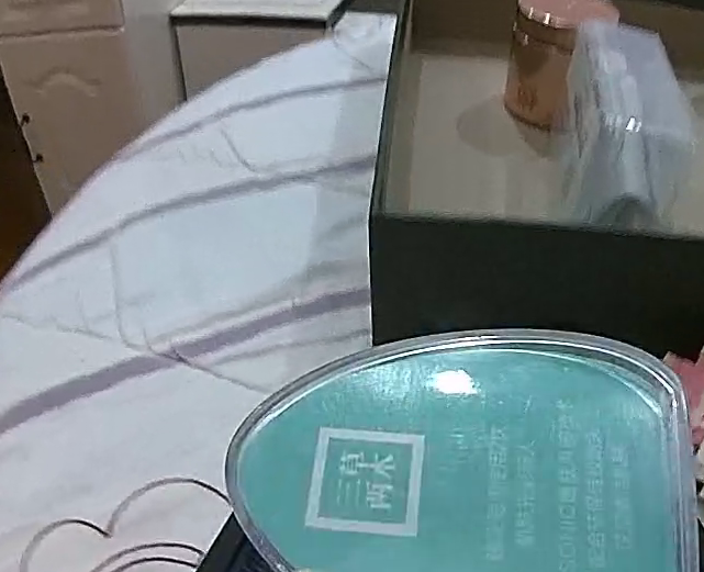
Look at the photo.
> Looking at this photo, would you say pixel column 346, row 504 is nearer to the camera than pixel column 282, row 236? Reply YES or NO.
YES
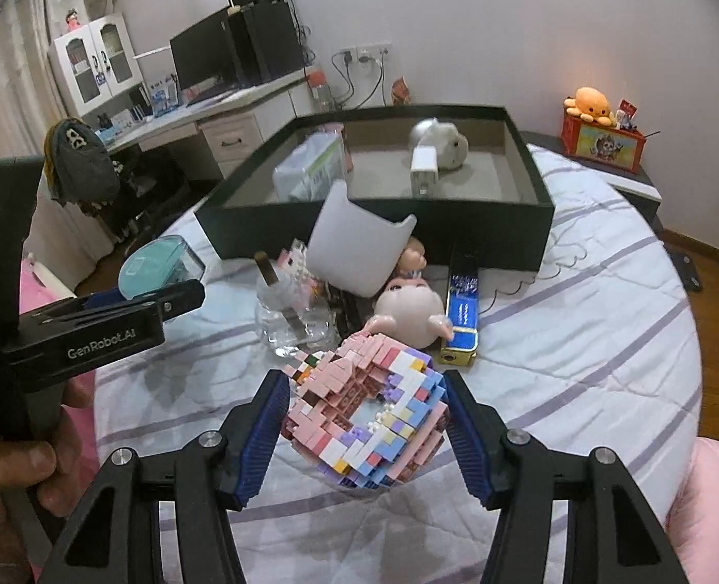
> Looking at this photo, would you say pixel column 233, row 168 is nearer to the camera than pixel column 467, row 166? Reply YES or NO.
NO
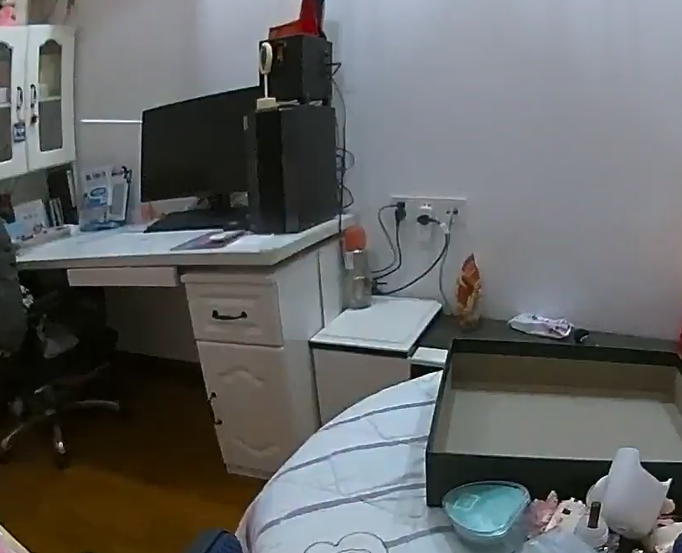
> Looking at this photo, would you say pixel column 483, row 160 is nearer to the camera than pixel column 461, row 538? Reply YES or NO.
NO
